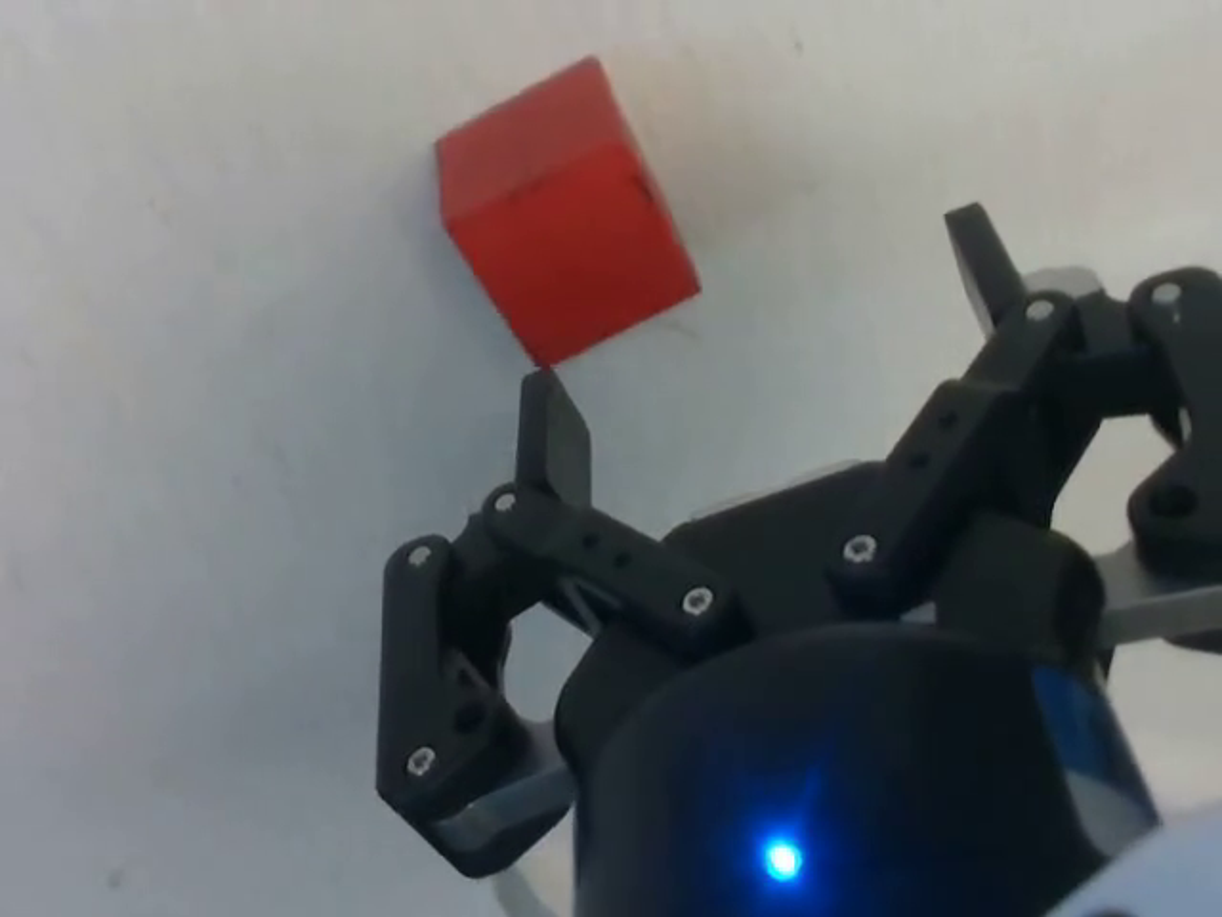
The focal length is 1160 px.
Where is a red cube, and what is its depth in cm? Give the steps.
Location: (554, 209)
Edges: (502, 103), (616, 330)
Size in pixels = sqrt((616 - 502)^2 + (330 - 103)^2) = 254 px
Actual size ≈ 6.6 cm
Depth = focal length * actual size / size in pixels = 1160 * 6.6 / 254 = 30.1 cm
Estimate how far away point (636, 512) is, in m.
0.41
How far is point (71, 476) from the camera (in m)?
0.36
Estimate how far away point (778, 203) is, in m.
0.34
